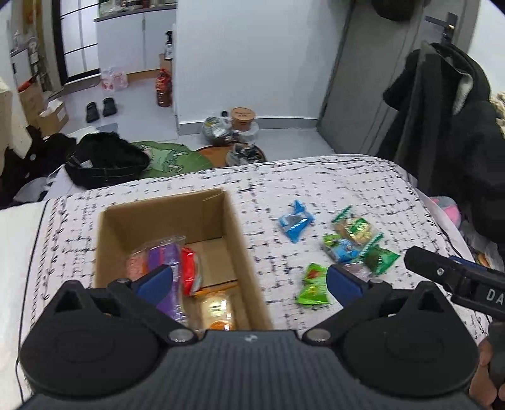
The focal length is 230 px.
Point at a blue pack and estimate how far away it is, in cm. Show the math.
Location: (295, 221)
Edge pixels: (284, 234), (306, 209)
Size in pixels = √((306 − 284)² + (234 − 209)²) = 33 px
Physical size ≈ 5.2 cm
Distance = focal length × physical size / size in pixels = 230 × 5.2 / 33 = 36.2 cm
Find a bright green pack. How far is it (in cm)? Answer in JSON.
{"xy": [312, 285], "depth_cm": 27.5}
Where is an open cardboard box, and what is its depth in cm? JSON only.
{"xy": [240, 252], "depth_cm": 24.4}
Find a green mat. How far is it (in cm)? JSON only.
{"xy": [170, 158], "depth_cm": 114.3}
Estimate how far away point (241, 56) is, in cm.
106.5
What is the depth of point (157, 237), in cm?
29.2
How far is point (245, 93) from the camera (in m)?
1.251
